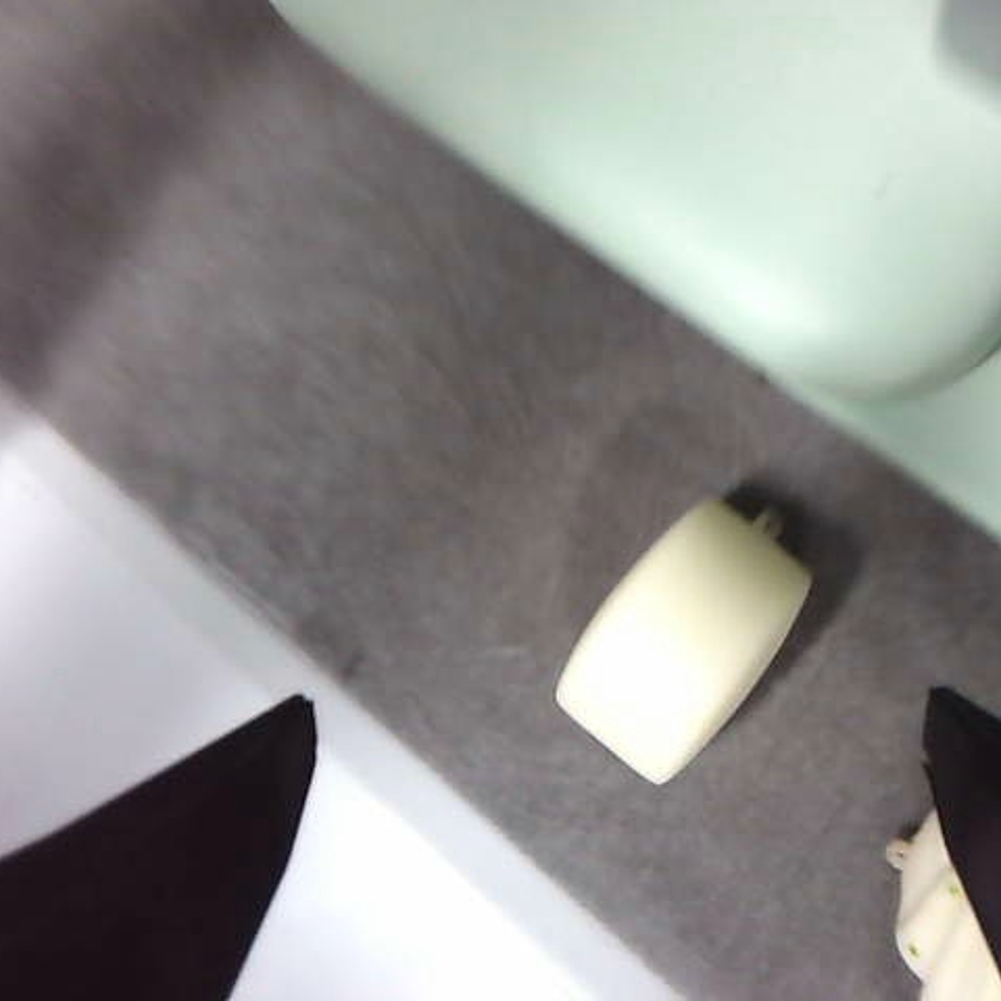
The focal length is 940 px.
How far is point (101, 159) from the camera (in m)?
0.296
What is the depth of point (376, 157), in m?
0.267
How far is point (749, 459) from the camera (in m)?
0.235
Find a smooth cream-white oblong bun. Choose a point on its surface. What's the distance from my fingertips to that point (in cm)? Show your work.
Where the fingertips would meet: at (626, 723), depth ≈ 12.3 cm
Smooth cream-white oblong bun: at (685, 637), depth ≈ 20.2 cm
Forward = object depth − fingertip depth = 20.2 − 12.3 = 7.9 cm
Right of the fingertips ≈ 1.3 cm
Down from the fingertips ≈ 0.0 cm
Straight-line distance = √(forward² + right² + down²) = √(7.9² + 1.3² + 0.0²) = 8.0 cm
